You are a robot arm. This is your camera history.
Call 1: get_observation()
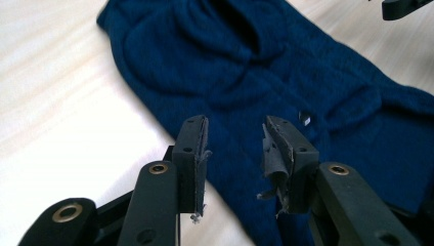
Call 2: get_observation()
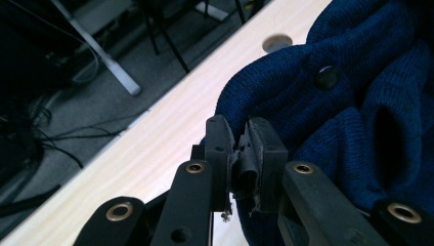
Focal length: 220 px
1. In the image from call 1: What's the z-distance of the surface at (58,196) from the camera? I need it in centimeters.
13.9 cm
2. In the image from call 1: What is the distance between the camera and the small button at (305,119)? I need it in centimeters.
17.8 cm
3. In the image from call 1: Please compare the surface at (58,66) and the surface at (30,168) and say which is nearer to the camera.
the surface at (30,168)
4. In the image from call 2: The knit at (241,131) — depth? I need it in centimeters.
9.9 cm
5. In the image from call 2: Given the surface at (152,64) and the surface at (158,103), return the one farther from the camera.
the surface at (152,64)
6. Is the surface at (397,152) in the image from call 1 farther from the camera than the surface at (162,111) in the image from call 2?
no
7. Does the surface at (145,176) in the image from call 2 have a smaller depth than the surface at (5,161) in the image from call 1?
no
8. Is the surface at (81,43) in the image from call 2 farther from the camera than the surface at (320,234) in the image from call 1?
yes
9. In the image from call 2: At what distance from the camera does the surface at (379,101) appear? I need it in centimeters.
11.0 cm
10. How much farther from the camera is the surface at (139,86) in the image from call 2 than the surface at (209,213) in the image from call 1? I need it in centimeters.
130.8 cm
